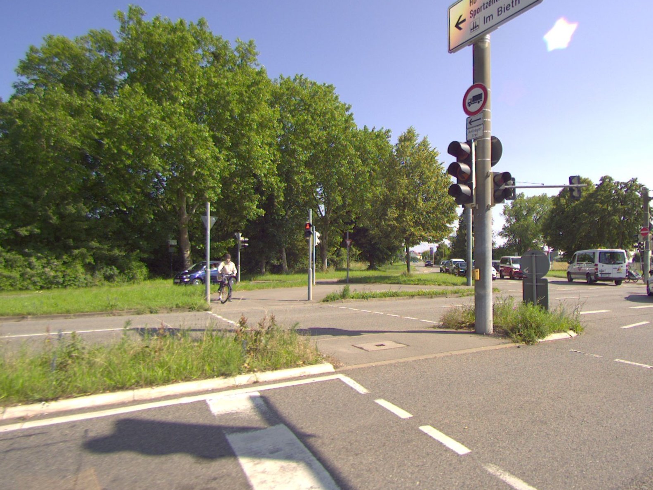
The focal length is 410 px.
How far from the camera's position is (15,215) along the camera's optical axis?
69.3 ft

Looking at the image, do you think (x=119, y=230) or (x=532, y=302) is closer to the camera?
(x=532, y=302)

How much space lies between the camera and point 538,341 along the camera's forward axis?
674 cm

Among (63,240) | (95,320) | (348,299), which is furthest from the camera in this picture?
(63,240)

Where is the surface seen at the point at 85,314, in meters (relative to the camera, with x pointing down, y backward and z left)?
(1.87, -11.75, 6.76)

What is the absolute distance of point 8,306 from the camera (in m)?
11.3

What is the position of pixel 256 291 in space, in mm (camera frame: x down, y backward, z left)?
(1968, -18160, 3086)

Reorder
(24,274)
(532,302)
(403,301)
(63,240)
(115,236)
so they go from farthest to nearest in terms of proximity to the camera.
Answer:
1. (115,236)
2. (63,240)
3. (24,274)
4. (403,301)
5. (532,302)

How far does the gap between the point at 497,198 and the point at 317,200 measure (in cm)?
3741

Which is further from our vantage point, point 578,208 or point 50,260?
point 578,208

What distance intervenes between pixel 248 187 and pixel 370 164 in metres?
11.5

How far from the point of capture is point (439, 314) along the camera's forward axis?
403 inches

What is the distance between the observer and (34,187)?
22.1m

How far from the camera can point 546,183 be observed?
24218 mm

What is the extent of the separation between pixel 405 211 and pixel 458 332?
1822 cm

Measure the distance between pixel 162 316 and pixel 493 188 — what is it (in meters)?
8.57

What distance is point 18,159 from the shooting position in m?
22.1

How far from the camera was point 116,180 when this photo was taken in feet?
72.3

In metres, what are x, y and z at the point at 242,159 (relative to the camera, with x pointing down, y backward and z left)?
(-5.35, -26.93, 5.43)

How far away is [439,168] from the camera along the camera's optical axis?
90.5 feet

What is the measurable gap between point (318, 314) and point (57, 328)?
5.70m

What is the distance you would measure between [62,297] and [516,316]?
1333 cm

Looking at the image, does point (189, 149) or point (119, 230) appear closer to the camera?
point (189, 149)
